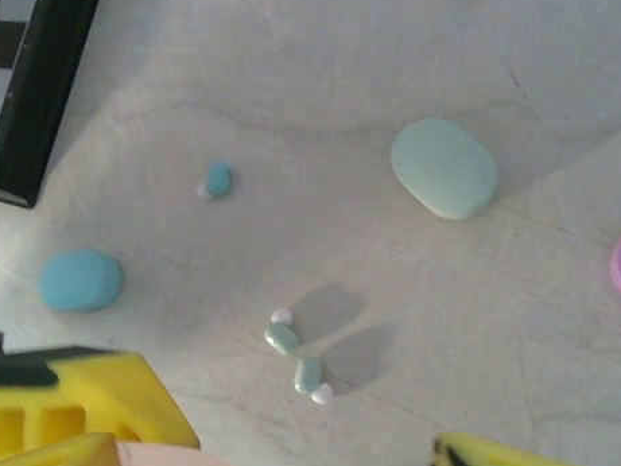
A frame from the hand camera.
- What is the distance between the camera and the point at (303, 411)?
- 0.305 m
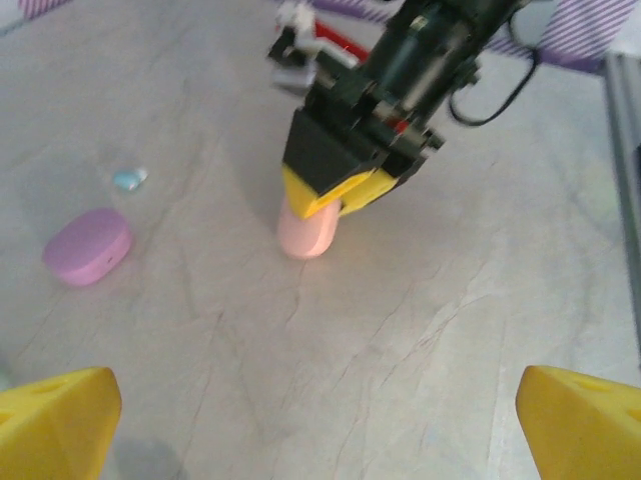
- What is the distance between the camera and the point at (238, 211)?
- 0.328 m
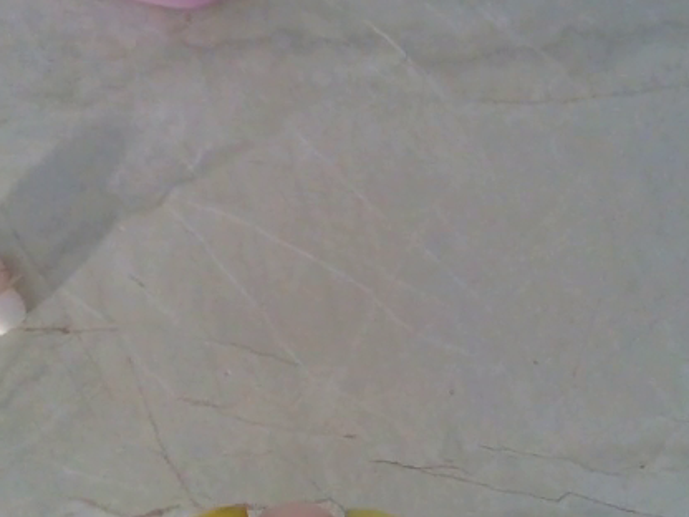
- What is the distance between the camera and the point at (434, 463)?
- 0.169 m
